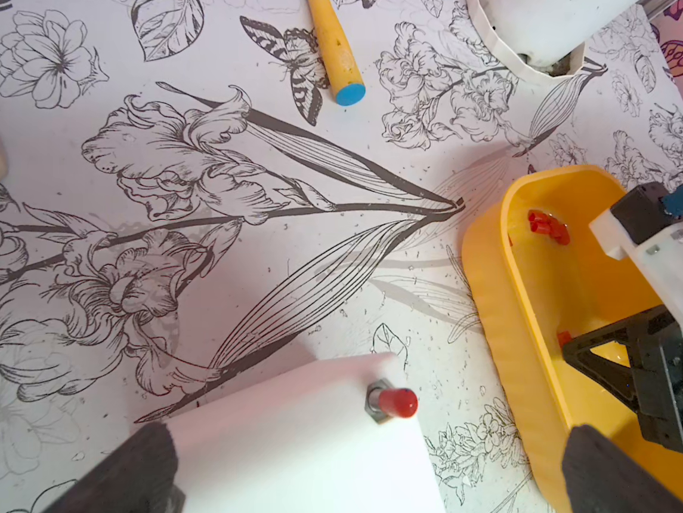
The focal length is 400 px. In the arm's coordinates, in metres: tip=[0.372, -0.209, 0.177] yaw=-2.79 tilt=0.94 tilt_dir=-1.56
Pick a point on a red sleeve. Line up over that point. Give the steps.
Red sleeve: at (391, 401)
Spot straight below the gripper: (305, 432)
Offset right in the picture ≈ 0.027 m
Offset up in the picture ≈ 0.009 m
Picture right, in the arm's axes = (cos(yaw), sin(yaw)) = (cos(-2.79), sin(-2.79)) = (-0.939, -0.344)
Picture up, in the arm's axes = (-sin(yaw), cos(yaw)) = (0.344, -0.939)
Move = offset right × picture right + offset up × picture up = 0.027 × (-0.939, -0.344) + 0.009 × (0.344, -0.939) = (-0.022, -0.018) m
Goal = tip + move = (0.372, -0.209) + (-0.022, -0.018) = (0.350, -0.227) m
Length of the move = √((-0.022)² + (-0.018)²) = 0.028 m
Already lined up (within 0.02 m)? 0.028 ≥ 0.02, so no
